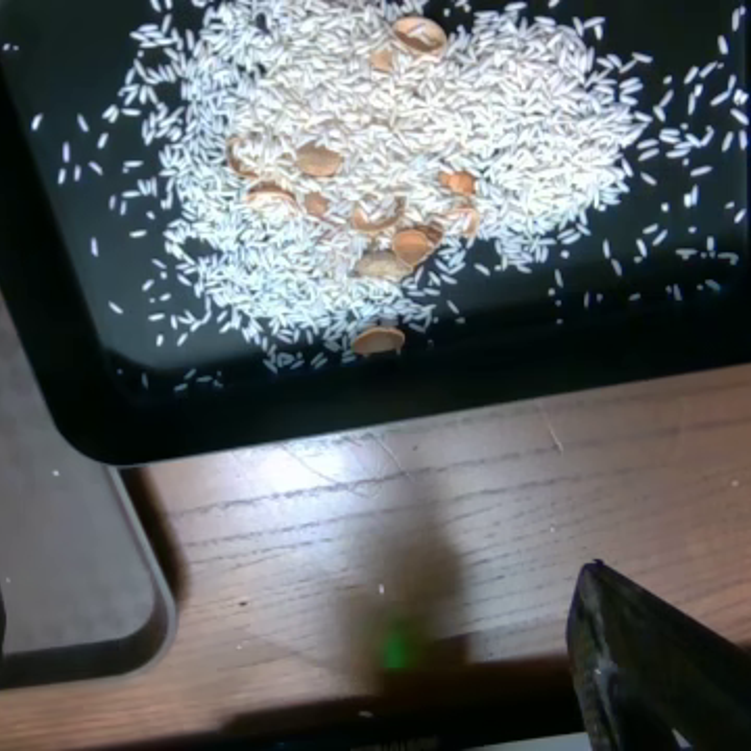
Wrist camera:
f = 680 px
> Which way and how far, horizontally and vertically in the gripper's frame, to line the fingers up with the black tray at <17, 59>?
9.7 centimetres to the left and 7.3 centimetres up
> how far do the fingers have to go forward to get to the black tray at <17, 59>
20.0 centimetres
